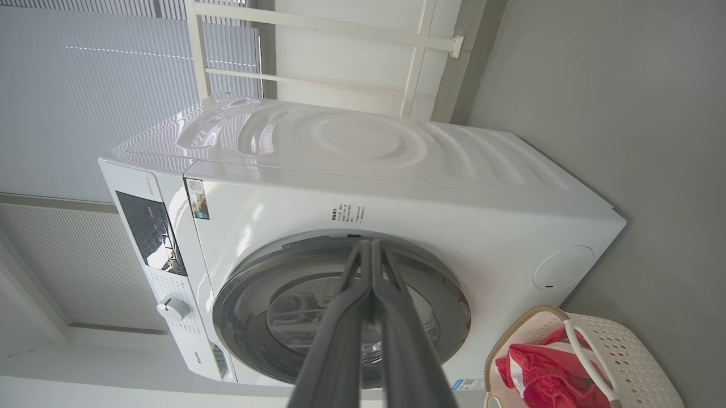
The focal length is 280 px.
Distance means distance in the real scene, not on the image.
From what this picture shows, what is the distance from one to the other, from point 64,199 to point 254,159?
1.76 m

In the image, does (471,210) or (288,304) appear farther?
(288,304)

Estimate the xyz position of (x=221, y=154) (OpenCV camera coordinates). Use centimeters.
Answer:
(-23.0, -11.8, 45.5)

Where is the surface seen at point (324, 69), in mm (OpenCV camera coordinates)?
(-166, -692, 1222)

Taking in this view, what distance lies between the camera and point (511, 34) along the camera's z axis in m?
0.89

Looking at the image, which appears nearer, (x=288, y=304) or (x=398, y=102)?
(x=288, y=304)

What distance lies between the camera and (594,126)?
0.55m

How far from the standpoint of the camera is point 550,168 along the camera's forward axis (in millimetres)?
587

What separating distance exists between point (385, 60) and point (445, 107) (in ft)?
1.08

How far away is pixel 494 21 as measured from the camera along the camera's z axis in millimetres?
952

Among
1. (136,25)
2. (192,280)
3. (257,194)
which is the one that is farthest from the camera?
(136,25)

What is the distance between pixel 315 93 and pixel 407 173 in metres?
1.00

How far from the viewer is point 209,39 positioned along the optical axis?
1.16m

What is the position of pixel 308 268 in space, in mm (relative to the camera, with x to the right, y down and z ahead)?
(-86, 69, 449)

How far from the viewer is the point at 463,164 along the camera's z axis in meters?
0.55

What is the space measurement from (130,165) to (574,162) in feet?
2.69

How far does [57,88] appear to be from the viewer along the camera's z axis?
121.3cm

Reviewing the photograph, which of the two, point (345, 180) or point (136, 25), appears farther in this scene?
point (136, 25)

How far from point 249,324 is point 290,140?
14.55 inches

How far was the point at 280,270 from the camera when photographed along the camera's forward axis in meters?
0.45

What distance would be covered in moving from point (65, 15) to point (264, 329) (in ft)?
5.24

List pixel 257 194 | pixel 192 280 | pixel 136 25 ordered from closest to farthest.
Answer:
pixel 257 194, pixel 192 280, pixel 136 25

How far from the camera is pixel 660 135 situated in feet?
1.39
